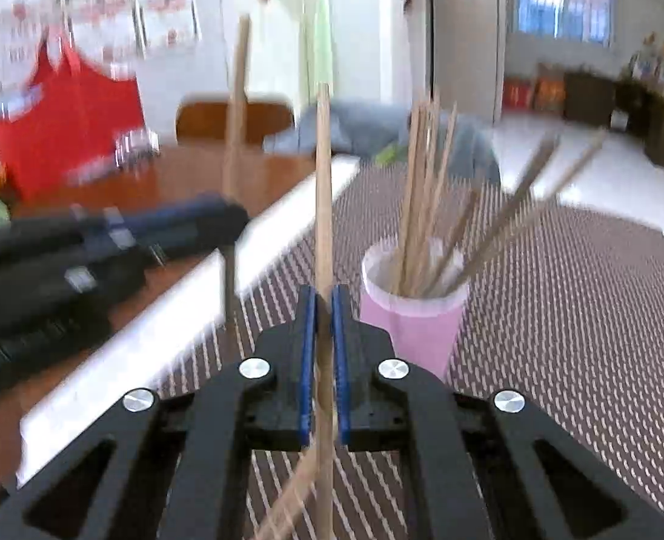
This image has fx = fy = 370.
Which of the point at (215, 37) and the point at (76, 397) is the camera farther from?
point at (215, 37)
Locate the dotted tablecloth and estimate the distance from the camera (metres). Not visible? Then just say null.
(594, 314), 0.40 meters
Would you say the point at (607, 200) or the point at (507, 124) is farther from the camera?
point at (507, 124)
